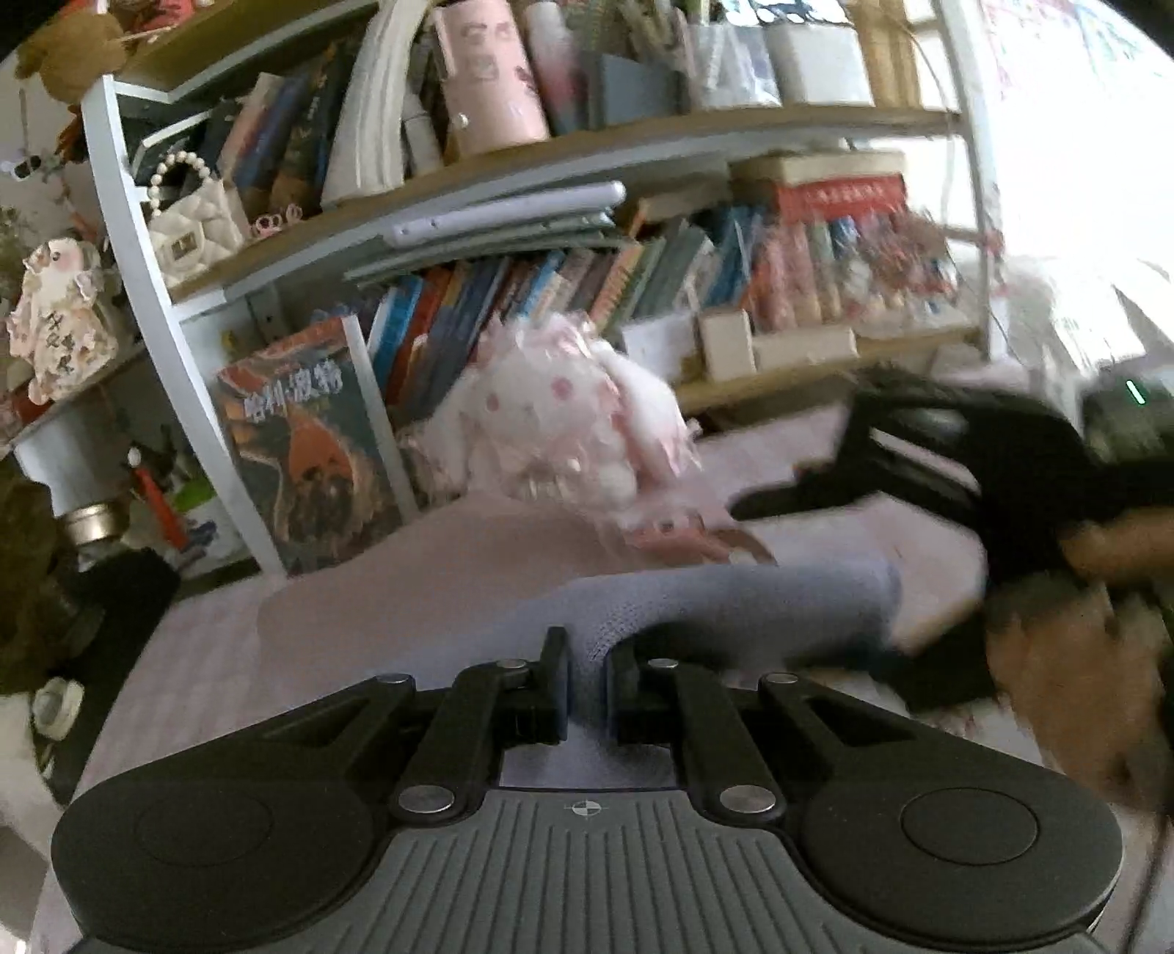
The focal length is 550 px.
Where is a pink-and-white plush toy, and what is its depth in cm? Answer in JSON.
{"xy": [552, 415], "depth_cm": 44.0}
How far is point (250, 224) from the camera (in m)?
0.42
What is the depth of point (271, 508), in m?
0.49
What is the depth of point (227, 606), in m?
0.50
